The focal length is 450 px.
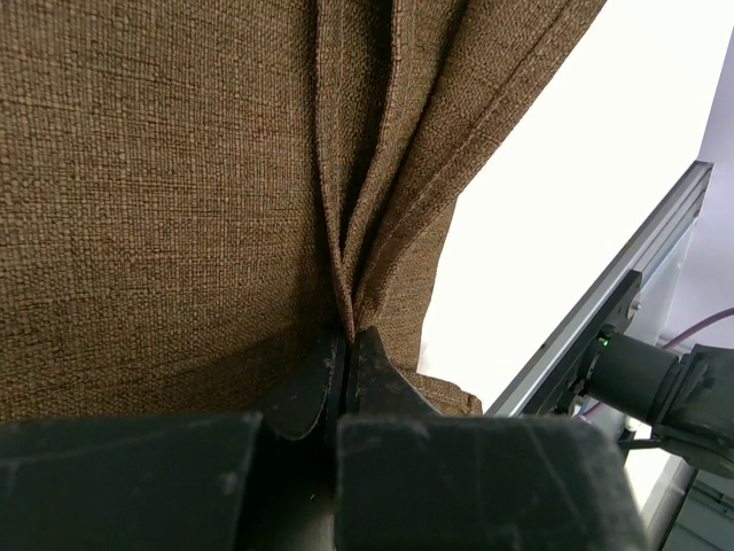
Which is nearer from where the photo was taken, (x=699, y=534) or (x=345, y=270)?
(x=345, y=270)

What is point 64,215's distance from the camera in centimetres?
7.9

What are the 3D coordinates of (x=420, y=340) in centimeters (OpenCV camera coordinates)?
(2.0, 2.3, 17.9)

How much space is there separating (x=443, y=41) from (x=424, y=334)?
11.4 centimetres

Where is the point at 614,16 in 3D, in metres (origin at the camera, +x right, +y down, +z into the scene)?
(0.121, -0.132, 0.220)

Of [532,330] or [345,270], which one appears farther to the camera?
[532,330]

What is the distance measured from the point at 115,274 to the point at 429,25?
0.101m

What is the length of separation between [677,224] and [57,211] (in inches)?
22.72

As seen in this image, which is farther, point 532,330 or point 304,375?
point 532,330

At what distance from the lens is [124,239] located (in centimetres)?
8.7

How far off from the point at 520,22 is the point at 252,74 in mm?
80

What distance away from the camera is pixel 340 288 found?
12.6 centimetres

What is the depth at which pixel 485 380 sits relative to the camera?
264 mm

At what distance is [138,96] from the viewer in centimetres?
8.1

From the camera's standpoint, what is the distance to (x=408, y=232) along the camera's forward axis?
5.35 inches

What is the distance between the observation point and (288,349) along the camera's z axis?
130 millimetres

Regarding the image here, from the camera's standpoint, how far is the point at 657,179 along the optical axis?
1.266 ft
